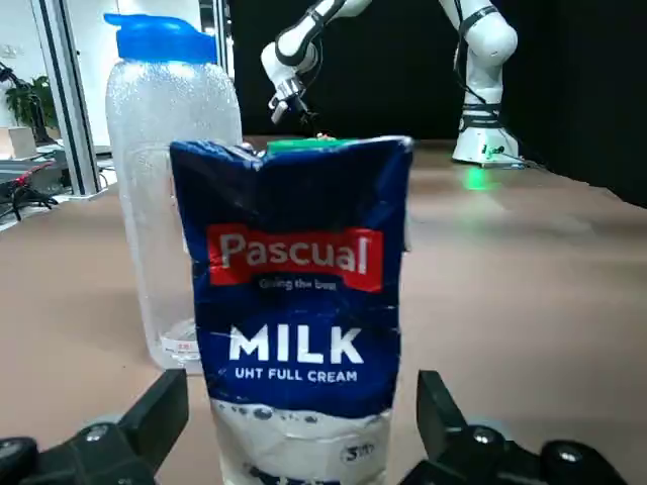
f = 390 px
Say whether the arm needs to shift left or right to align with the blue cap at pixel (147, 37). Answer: left
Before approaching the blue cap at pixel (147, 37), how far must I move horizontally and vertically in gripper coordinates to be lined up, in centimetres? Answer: 10.0 centimetres to the left, 16.6 centimetres up
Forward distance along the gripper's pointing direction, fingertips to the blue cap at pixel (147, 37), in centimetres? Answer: about 9.7 centimetres
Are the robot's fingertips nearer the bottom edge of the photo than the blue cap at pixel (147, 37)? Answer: yes
